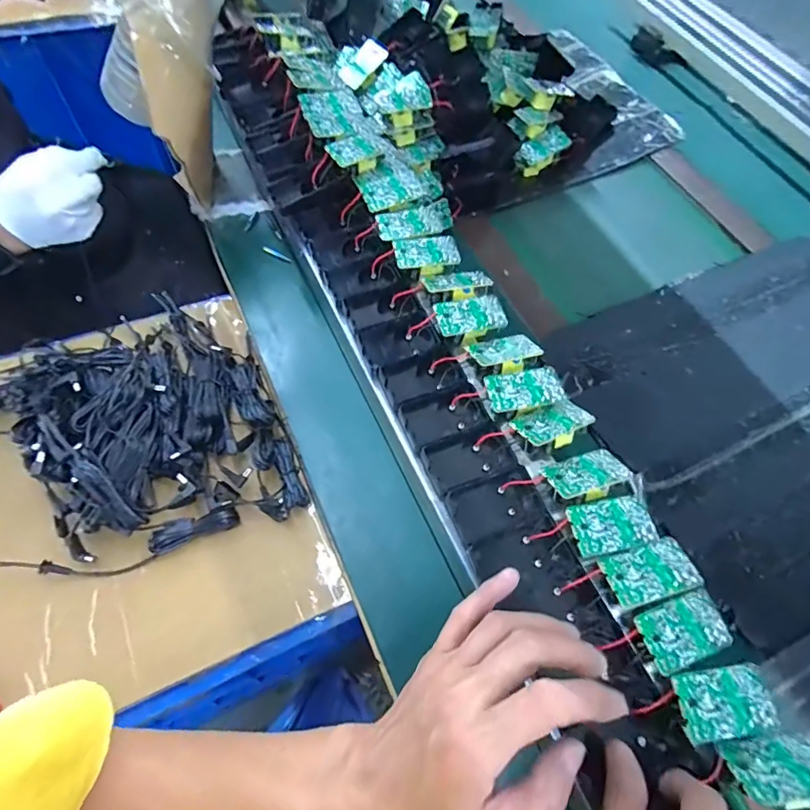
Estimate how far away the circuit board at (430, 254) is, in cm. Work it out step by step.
Opposite edges: (394, 256), (458, 249)
Physical size ≈ 6.4 cm
Size in pixels = sqrt((458 - 394)^2 + (256 - 249)^2) = 64 px
Focal length ≈ 470 px
Depth = focal length * physical size / size in pixels = 470 * 6.4 / 64 = 47.0 cm
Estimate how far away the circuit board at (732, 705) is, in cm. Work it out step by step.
Opposite edges: (681, 713), (771, 697)
Physical size ≈ 6.0 cm
Size in pixels = sqrt((771 - 681)^2 + (713 - 697)^2) = 91 px
Depth = focal length * physical size / size in pixels = 470 * 6.0 / 91 = 31.0 cm
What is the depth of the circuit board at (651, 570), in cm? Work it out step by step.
Opposite edges: (610, 587), (689, 559)
Physical size ≈ 6.0 cm
Size in pixels = sqrt((689 - 610)^2 + (587 - 559)^2) = 84 px
Depth = focal length * physical size / size in pixels = 470 * 6.0 / 84 = 33.6 cm
